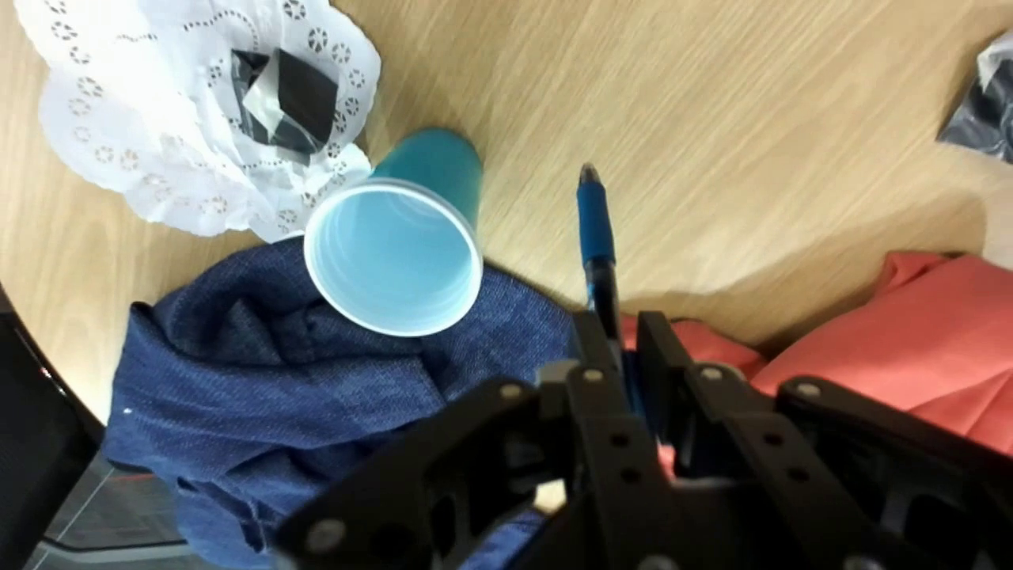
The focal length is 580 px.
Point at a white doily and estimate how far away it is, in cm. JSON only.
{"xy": [138, 105], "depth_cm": 39.5}
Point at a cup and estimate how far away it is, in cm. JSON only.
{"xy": [392, 252], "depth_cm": 37.8}
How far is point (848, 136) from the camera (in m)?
0.38
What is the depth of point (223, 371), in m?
0.44
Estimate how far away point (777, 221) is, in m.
0.42
